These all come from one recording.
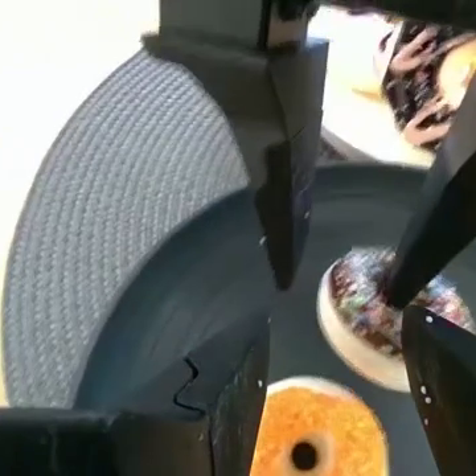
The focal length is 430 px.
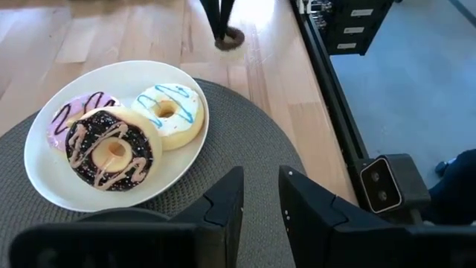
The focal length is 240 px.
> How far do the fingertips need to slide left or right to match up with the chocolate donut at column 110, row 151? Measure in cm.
13.0 cm to the left
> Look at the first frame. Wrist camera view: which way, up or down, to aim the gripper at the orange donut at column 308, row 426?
down
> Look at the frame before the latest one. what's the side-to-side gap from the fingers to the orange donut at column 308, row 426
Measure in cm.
0.5 cm to the left
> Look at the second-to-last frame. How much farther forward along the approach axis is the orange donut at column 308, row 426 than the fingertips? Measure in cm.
0.5 cm
